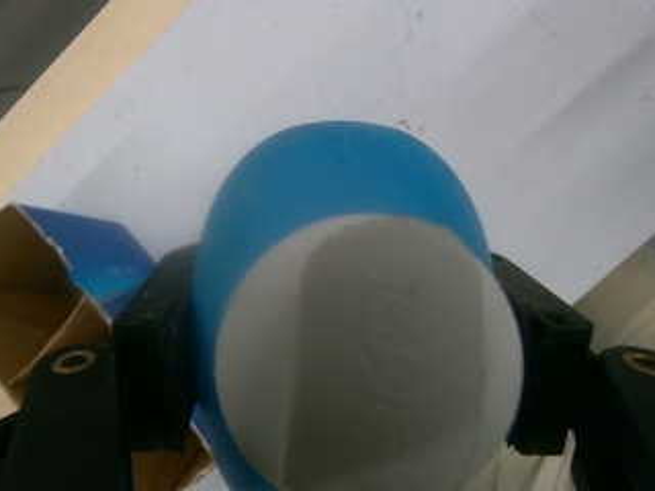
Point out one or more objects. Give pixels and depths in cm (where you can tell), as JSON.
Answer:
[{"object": "white cap", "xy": [371, 354], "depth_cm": 6.0}, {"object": "blue bottle", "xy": [334, 205]}, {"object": "open blue cardboard box", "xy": [31, 297], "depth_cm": 41.1}, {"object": "white sheet", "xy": [516, 113], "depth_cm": 46.1}, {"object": "bench", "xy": [46, 131], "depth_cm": 48.6}]

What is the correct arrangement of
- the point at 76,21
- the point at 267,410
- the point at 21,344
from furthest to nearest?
the point at 76,21, the point at 21,344, the point at 267,410

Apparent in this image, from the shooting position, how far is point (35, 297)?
1.368 ft

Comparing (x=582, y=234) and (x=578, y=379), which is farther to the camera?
(x=582, y=234)

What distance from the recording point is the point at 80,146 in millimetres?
476

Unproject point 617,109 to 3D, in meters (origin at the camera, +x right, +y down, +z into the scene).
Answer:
(0.280, -0.133, 0.458)

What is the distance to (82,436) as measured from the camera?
0.053m

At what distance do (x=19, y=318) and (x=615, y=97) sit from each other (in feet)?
1.974

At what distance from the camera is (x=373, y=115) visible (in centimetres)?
46.6

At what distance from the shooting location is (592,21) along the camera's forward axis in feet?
1.508

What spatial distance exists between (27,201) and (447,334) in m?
0.556

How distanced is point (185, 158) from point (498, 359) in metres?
0.459

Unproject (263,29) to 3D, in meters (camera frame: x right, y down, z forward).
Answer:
(-0.070, -0.233, 0.473)

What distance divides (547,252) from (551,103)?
148 millimetres

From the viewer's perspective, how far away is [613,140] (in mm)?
457

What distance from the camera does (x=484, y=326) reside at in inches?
2.50

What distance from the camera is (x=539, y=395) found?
7.9cm

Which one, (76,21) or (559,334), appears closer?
(559,334)
